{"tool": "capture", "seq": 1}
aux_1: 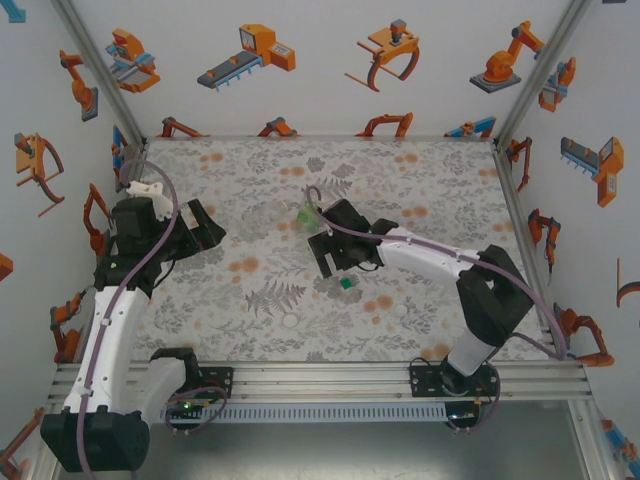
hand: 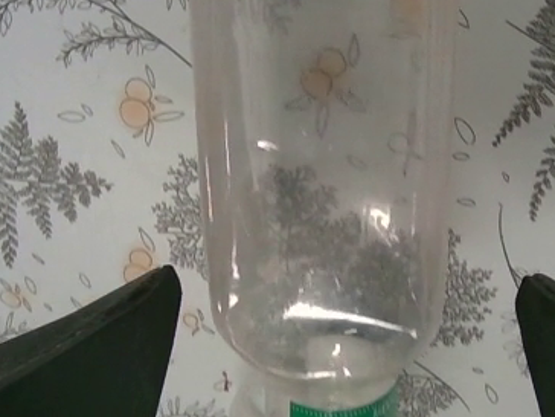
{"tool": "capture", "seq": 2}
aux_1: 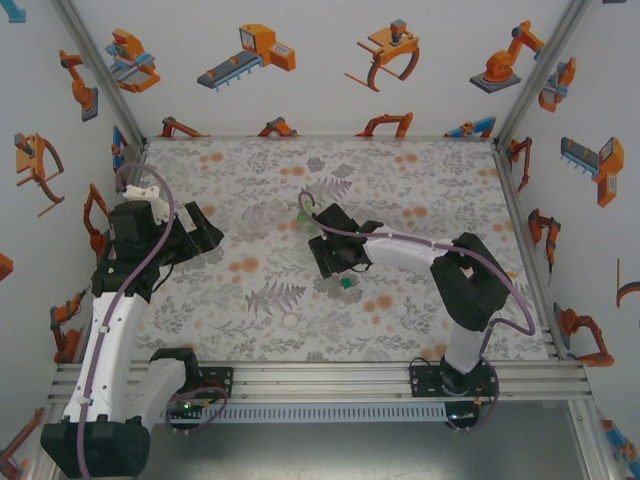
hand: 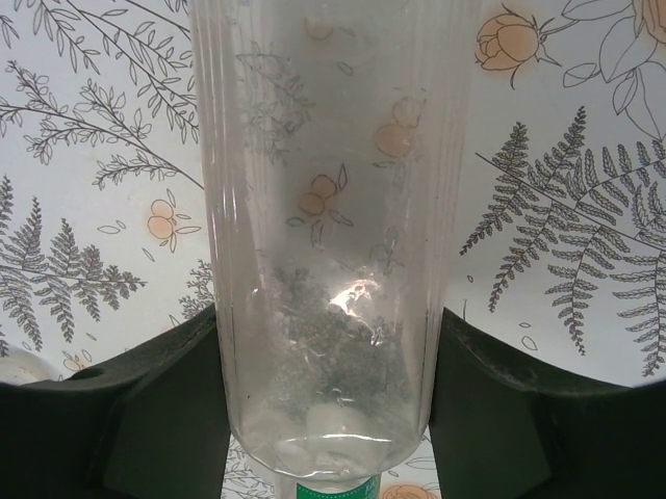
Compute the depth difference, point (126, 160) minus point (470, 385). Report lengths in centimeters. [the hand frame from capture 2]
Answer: I'd say 6.4 centimeters.
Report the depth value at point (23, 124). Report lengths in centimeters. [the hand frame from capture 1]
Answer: Its depth is about 21.3 centimeters.
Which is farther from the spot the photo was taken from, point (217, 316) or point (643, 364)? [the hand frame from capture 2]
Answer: Looks like point (643, 364).
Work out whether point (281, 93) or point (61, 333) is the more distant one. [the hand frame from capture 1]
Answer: My answer is point (281, 93).
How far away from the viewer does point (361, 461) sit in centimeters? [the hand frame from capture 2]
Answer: Roughly 11.2 centimeters from the viewpoint.
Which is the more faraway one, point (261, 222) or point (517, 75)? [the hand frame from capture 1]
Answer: That would be point (261, 222).
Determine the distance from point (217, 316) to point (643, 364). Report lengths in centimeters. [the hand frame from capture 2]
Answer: That's roughly 16.9 centimeters.
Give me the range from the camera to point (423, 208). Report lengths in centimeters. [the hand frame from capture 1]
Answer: The camera is 19.4 centimeters from point (423, 208).
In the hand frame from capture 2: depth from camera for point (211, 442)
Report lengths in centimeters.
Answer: It's roughly 10.6 centimeters from the lens.
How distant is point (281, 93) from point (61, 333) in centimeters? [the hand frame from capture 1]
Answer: Best guess: 10.9 centimeters.
